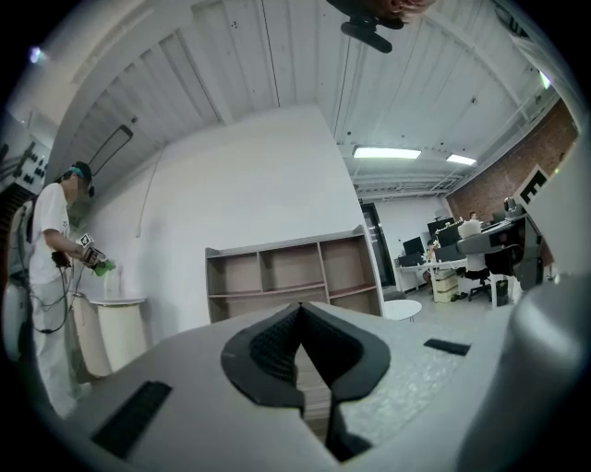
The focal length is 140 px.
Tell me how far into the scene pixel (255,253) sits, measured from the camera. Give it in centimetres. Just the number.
74.1

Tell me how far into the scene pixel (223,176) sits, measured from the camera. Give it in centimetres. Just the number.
100.1

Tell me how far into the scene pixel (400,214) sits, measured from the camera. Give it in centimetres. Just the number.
359.3

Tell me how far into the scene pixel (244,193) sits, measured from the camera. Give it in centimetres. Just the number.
94.2

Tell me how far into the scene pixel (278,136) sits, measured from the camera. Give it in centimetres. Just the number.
109.6

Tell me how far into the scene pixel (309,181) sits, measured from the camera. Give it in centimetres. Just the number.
94.3

